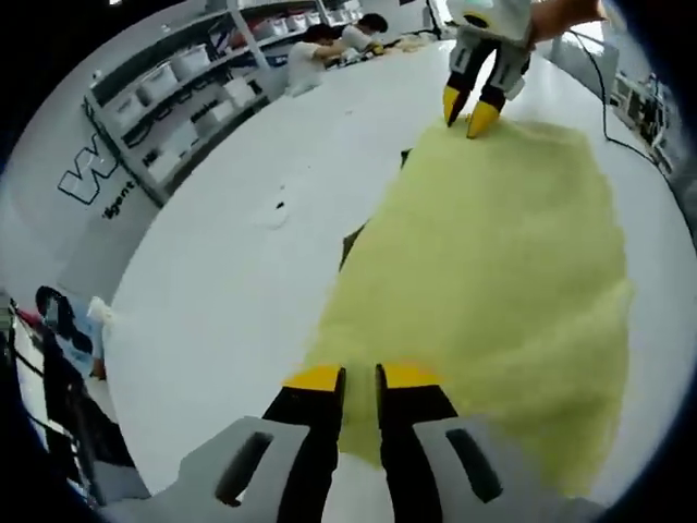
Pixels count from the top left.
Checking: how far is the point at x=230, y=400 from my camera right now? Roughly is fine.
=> 6 in.
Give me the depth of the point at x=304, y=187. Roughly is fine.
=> 10 in.
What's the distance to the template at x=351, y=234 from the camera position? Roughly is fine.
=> 7 in.
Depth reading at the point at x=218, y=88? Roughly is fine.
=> 68 in.
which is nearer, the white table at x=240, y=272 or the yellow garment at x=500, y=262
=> The yellow garment.
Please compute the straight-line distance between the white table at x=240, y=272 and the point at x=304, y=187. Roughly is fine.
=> 5 in.
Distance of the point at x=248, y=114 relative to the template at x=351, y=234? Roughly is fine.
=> 105 in.
